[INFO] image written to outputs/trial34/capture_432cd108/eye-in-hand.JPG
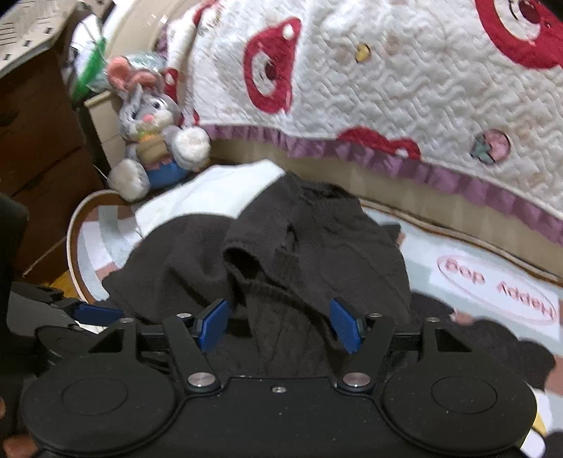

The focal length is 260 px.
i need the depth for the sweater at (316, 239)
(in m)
0.383 metres
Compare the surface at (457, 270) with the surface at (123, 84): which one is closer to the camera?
the surface at (457, 270)
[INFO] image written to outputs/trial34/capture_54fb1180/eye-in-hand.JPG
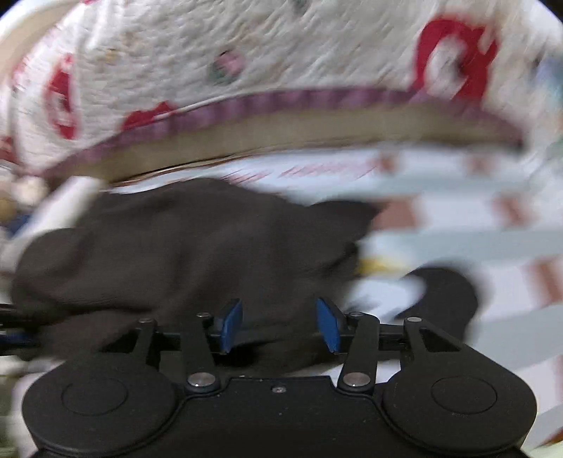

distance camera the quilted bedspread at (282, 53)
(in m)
0.378 metres
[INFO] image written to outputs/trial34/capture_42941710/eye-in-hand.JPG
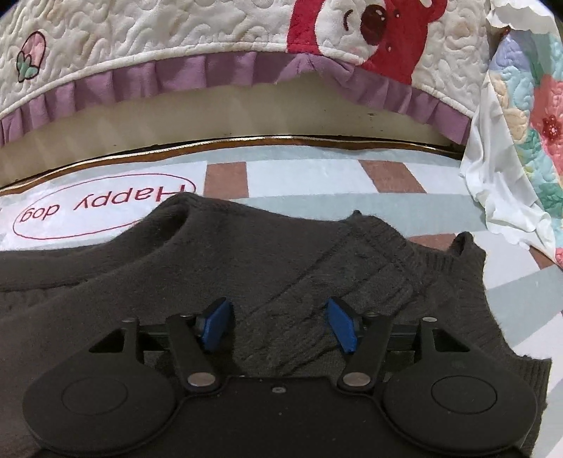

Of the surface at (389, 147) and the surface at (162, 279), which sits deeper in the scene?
the surface at (389, 147)
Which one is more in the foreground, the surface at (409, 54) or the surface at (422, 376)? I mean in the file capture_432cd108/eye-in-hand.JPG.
the surface at (422, 376)
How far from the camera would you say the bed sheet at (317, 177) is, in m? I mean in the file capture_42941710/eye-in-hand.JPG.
0.282 metres
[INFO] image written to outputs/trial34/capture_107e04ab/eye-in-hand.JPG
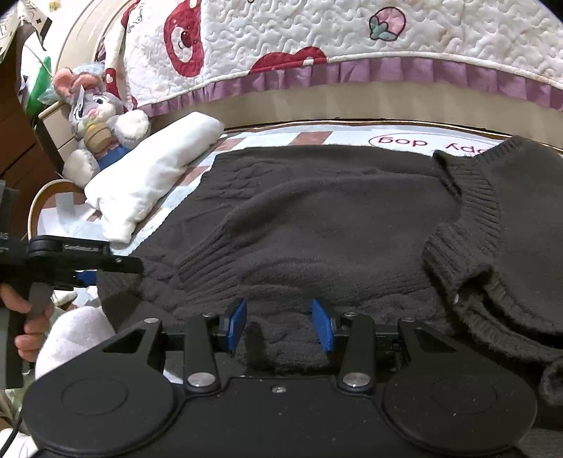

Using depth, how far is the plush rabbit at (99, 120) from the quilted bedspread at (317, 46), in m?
0.672 metres
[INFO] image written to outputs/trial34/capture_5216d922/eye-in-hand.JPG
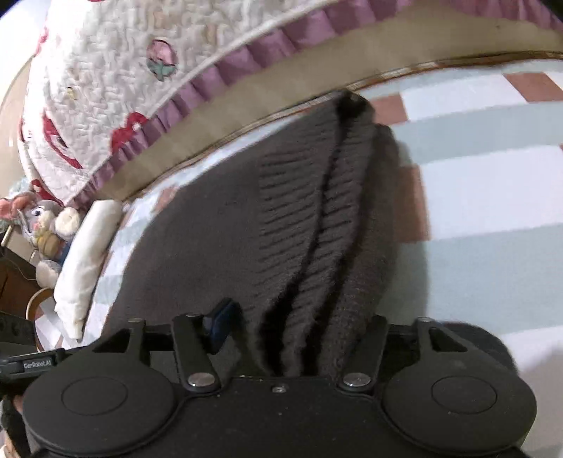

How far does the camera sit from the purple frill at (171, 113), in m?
0.413 metres
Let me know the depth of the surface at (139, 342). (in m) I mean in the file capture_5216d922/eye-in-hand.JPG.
0.072 metres
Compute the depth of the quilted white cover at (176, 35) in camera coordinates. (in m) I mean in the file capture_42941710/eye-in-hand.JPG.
0.206 metres
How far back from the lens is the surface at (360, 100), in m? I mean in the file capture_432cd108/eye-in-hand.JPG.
0.440 metres
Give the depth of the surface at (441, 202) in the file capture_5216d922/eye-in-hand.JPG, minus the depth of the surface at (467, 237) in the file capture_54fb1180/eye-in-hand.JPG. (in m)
-0.128 metres
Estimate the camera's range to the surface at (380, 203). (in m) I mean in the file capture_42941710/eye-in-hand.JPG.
0.259 metres
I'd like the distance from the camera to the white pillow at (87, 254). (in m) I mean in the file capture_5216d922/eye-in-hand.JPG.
0.515 metres
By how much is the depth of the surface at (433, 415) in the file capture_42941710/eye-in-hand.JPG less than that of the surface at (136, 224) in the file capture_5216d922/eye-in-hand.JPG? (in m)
0.463 metres
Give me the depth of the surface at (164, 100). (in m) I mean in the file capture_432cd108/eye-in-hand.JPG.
0.687 metres
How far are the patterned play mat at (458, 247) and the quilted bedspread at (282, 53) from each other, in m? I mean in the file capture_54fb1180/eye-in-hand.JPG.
0.416 metres
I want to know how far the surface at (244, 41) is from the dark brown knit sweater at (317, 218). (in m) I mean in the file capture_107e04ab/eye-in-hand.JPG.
0.493 metres
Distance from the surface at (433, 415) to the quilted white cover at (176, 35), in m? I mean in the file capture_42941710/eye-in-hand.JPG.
0.344 metres
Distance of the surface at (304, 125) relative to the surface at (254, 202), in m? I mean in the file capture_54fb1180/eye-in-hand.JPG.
0.223 metres
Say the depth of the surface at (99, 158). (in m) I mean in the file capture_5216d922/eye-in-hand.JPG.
0.531 metres
